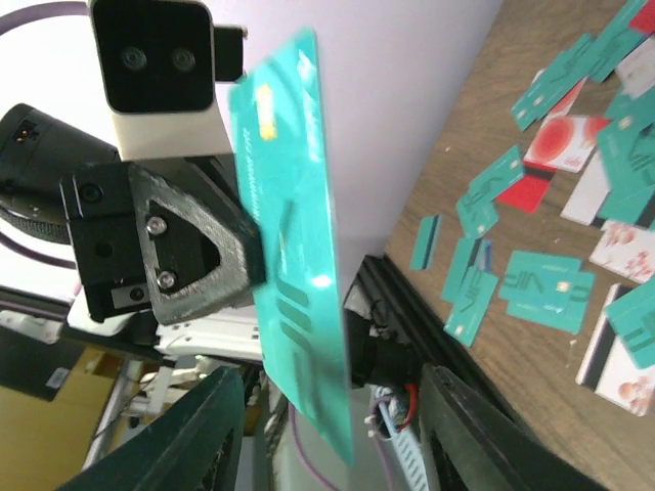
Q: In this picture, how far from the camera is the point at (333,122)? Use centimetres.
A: That's 70.9 cm.
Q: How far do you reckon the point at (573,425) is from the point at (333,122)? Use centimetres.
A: 56.7 cm or so.
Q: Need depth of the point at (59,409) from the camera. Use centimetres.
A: The camera is 283.3 cm from the point at (59,409).
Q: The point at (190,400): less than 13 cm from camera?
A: yes
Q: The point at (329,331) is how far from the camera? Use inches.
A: Approximately 3.3 in.
